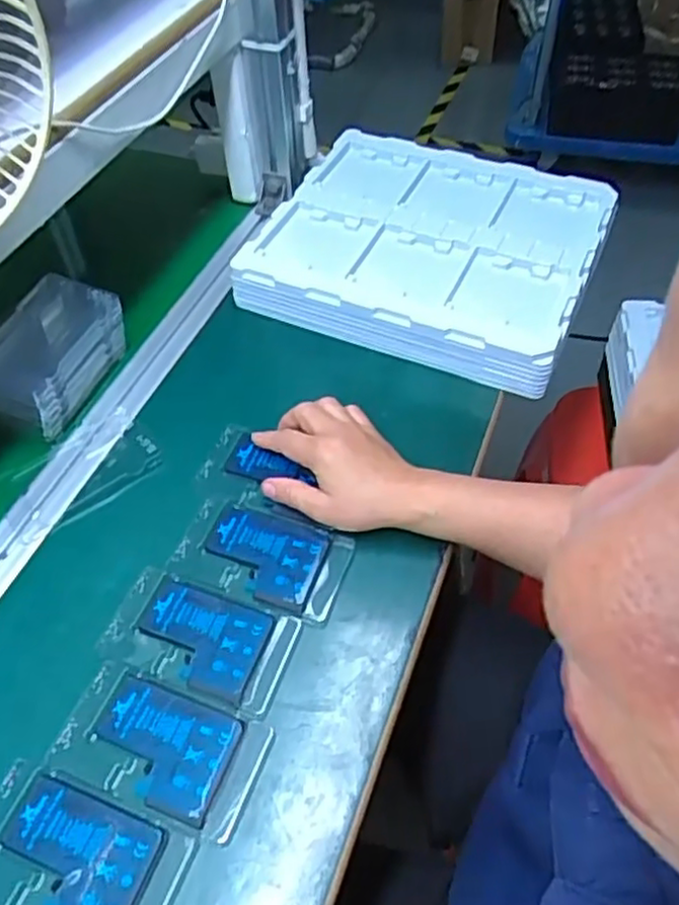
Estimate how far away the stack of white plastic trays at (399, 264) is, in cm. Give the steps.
Opposite edges: (281, 203), (583, 296)
Physical span ≈ 32.3 cm
Apparent span = √((583 - 281)² + (296 - 203)²) = 316 px
Focal length ≈ 710 px
Distance = focal length · physical span / apparent span = 710 · 32.3 / 316 = 72.6 cm
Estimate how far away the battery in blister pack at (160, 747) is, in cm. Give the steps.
Opposite edges: (70, 717), (249, 796)
Physical span ≈ 12.6 cm
Apparent span = √((249 - 70)² + (796 - 717)²) = 196 px
Distance = focal length · physical span / apparent span = 710 · 12.6 / 196 = 45.6 cm
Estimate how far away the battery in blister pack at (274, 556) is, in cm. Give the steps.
Opposite edges: (187, 533), (341, 583)
Physical span ≈ 12.3 cm
Apparent span = √((341 - 187)² + (583 - 533)²) = 162 px
Distance = focal length · physical span / apparent span = 710 · 12.3 / 162 = 53.9 cm
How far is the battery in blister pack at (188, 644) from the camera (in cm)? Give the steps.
Opposite edges: (115, 616), (282, 673)
Physical span ≈ 12.5 cm
Apparent span = √((282 - 115)² + (673 - 616)²) = 176 px
Distance = focal length · physical span / apparent span = 710 · 12.5 / 176 = 50.4 cm
